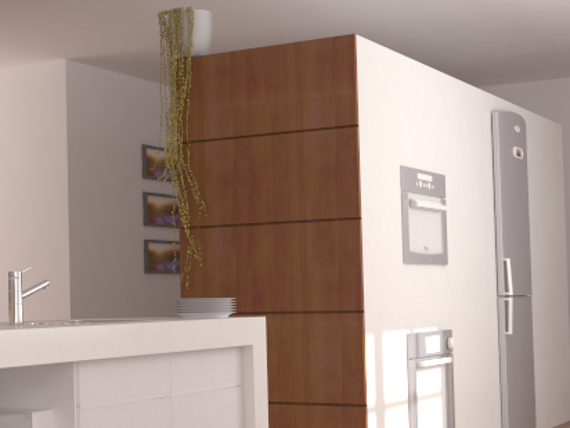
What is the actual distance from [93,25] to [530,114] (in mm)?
2814

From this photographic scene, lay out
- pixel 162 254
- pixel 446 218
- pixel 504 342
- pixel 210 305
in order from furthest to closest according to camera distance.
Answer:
pixel 162 254 → pixel 504 342 → pixel 446 218 → pixel 210 305

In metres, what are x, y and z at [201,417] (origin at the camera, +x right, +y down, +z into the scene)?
(-0.28, 0.69, 4.16)

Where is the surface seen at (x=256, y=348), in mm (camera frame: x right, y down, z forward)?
(-104, 489, 4484)

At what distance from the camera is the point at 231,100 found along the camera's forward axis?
5.65 metres

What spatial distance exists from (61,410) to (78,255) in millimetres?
4693

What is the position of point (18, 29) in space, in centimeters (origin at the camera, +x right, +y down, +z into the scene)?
(-159, -110, 723)

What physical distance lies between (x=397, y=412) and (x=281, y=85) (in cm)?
156

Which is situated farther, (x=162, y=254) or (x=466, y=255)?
(x=162, y=254)

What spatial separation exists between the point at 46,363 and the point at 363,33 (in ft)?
16.0

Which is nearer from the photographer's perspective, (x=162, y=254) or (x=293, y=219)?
(x=293, y=219)

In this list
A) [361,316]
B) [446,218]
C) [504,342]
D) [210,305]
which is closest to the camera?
[210,305]

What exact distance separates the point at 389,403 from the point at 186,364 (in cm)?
170

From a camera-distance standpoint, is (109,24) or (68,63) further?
(68,63)

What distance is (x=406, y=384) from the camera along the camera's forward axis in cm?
576

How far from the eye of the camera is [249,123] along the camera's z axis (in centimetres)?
561

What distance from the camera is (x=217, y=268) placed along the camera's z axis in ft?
18.5

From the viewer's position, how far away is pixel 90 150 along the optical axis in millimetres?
8383

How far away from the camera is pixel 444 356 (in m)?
6.24

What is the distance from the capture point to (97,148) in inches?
333

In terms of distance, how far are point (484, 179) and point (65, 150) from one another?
110 inches

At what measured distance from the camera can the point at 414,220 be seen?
5.95 metres

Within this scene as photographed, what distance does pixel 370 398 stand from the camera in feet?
17.6
